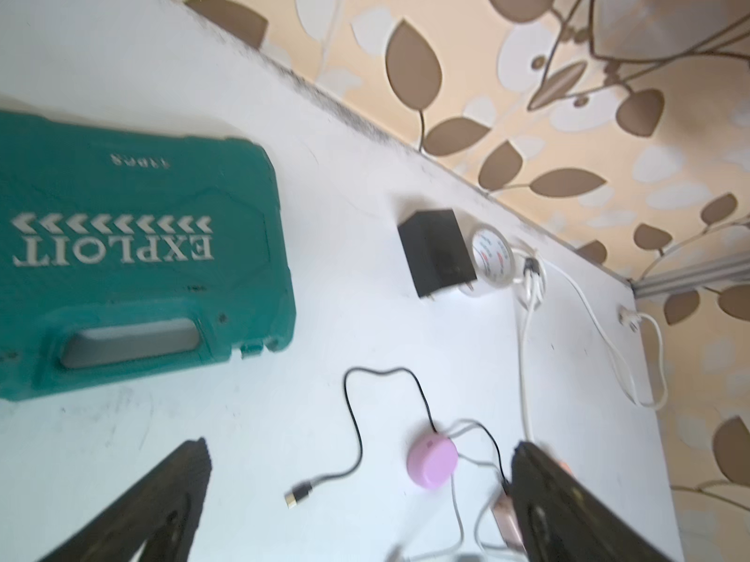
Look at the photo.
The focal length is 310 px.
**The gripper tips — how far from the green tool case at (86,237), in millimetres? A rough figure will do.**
250 millimeters

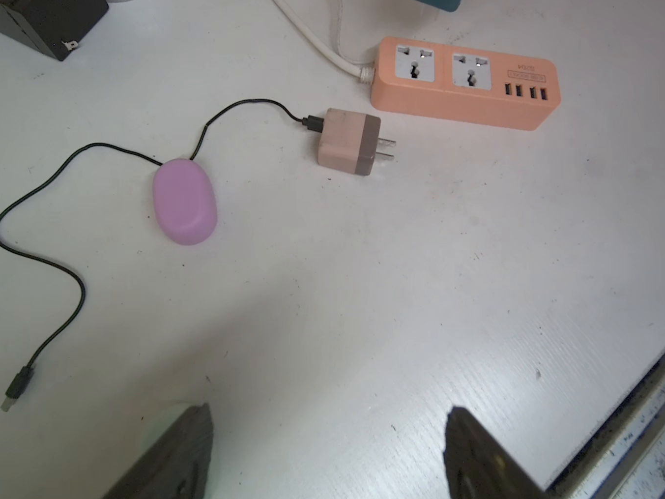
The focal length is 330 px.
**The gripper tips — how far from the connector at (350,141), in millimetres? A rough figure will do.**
203 millimeters

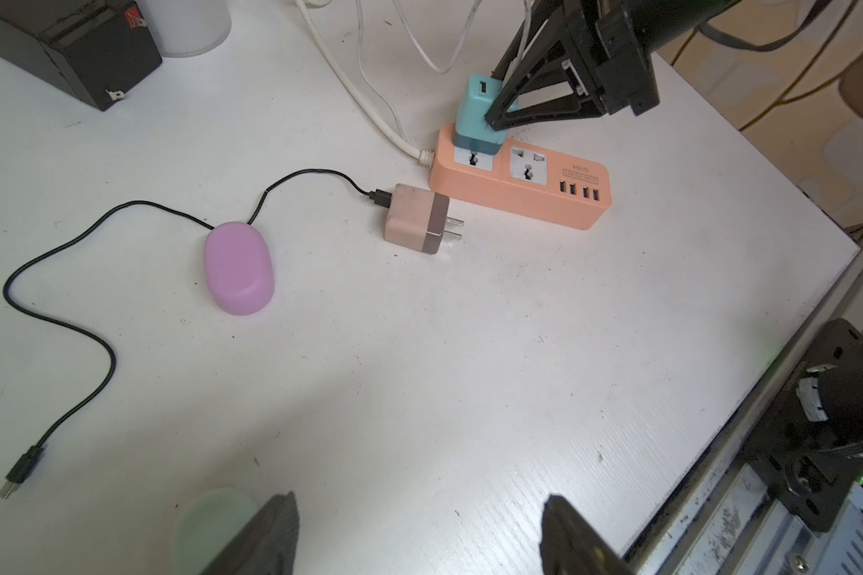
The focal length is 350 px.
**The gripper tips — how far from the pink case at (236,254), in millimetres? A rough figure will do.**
201 millimeters

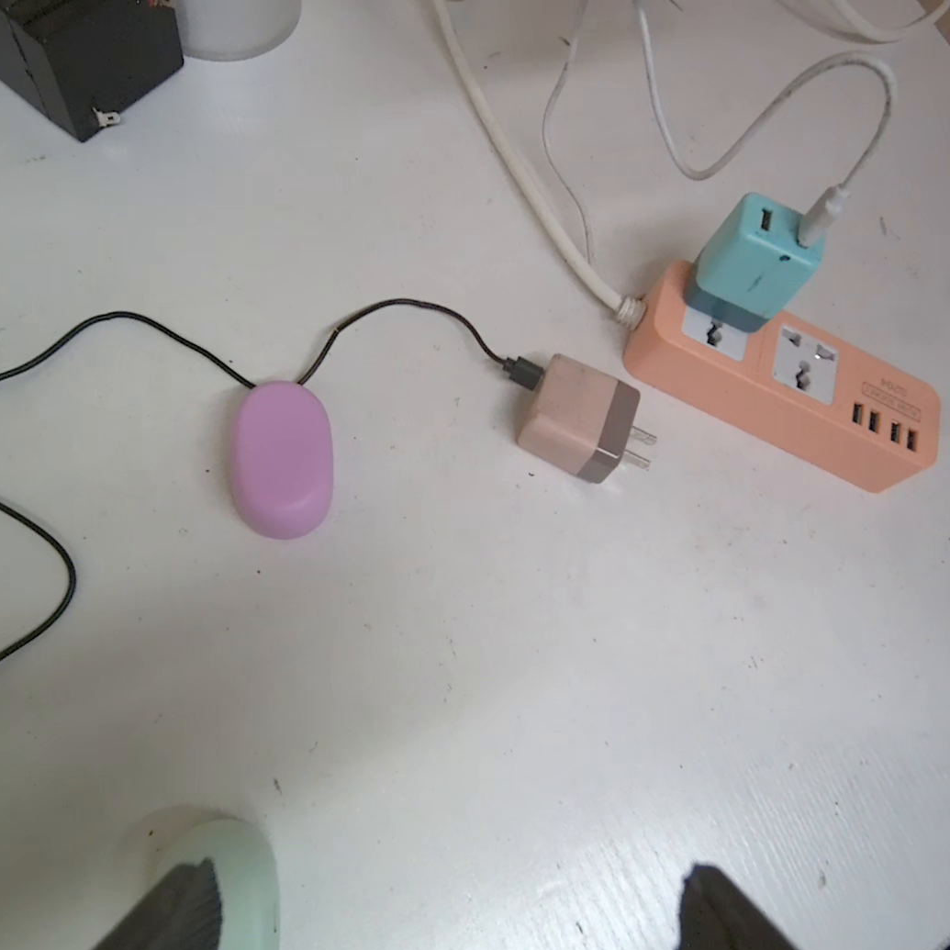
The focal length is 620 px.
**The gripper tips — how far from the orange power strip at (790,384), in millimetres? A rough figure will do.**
288 millimeters

